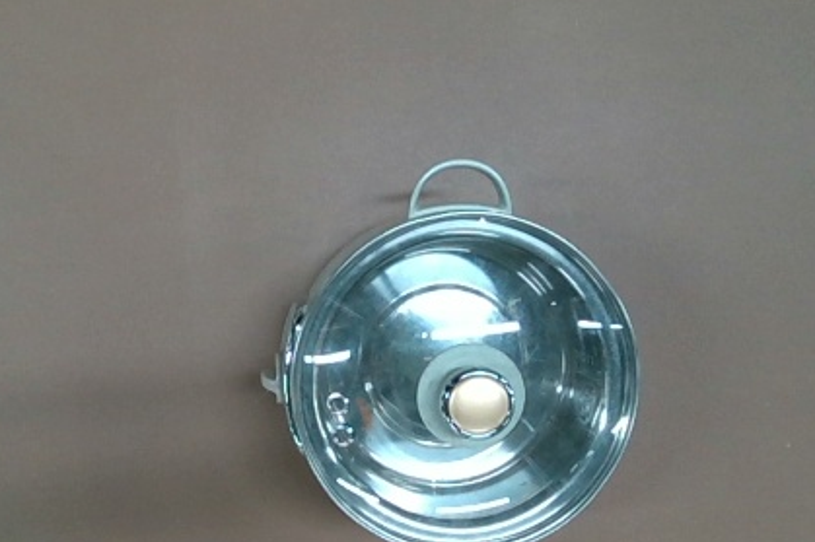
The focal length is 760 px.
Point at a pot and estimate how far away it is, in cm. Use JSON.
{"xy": [463, 399], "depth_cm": 47.0}
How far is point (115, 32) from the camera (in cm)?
61.4
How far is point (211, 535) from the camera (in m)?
0.660
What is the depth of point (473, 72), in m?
0.625
